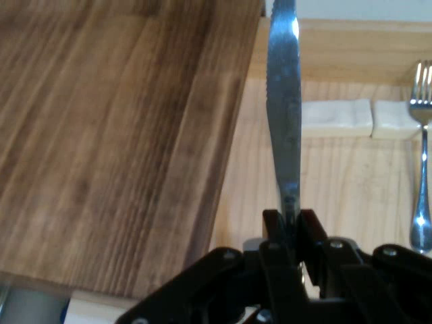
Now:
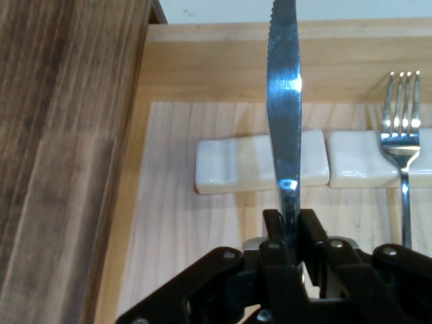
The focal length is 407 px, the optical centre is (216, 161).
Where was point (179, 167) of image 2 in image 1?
[263, 119]
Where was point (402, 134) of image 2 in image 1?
[425, 102]
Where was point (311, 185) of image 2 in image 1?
[358, 136]
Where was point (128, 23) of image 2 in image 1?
[250, 13]
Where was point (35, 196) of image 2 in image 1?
[193, 105]
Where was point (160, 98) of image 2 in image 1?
[251, 74]
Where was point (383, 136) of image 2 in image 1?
[411, 102]
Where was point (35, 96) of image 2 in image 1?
[190, 52]
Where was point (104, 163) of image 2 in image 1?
[236, 90]
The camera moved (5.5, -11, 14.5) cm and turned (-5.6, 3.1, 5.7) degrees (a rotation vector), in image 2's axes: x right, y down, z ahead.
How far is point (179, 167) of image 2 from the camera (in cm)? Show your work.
Same point in image 1: (263, 119)
Lens distortion: small
With the camera's turn undone = (263, 119) rotated by (5.6, -3.1, -5.7) degrees = (235, 75)
Parallax in y = 75 − 167 = -92 px
Pixels from centre = 75 − 161 = -86 px
Depth = (focal length × move down − pixels from centre × move ahead) / parallax = (407 × (-11) − (-86) × 14.5) / (-92) = (-4477 − (-1247)) / (-92) = -3230 / (-92) = 35.1 cm
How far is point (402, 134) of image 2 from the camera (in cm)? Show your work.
Same point in image 1: (425, 102)
Lens distortion: small
With the camera's turn undone = (425, 102) rotated by (5.6, -3.1, -5.7) degrees = (393, 43)
Parallax in y = 43 − 134 = -91 px
Pixels from centre = 43 − 161 = -118 px
Depth = (focal length × move down − pixels from centre × move ahead) / parallax = (407 × (-11) − (-118) × 14.5) / (-91) = (-4477 − (-1711)) / (-91) = -2766 / (-91) = 30.4 cm
